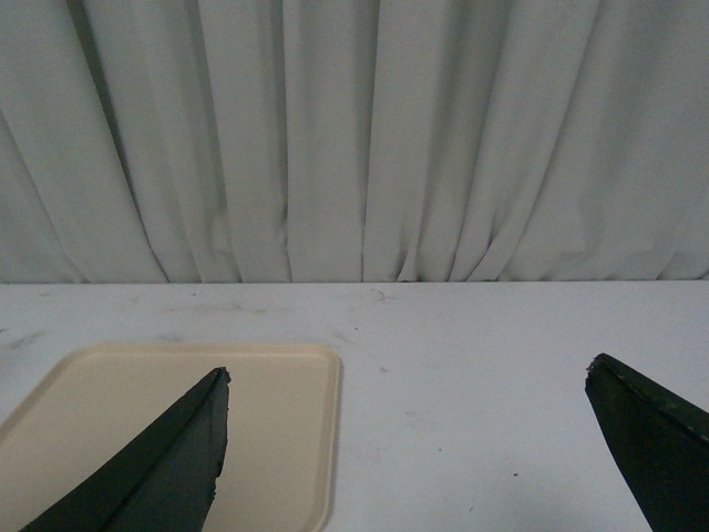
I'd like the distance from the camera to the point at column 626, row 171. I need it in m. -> 0.517 meters.
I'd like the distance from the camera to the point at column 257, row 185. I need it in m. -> 0.522 meters.
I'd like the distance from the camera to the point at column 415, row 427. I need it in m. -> 0.409 meters.
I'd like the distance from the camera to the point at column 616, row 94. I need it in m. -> 0.472 meters.
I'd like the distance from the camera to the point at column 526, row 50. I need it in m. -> 0.429 meters.
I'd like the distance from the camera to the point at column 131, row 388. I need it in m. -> 0.449 meters.
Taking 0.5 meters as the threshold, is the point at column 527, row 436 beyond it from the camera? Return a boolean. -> False
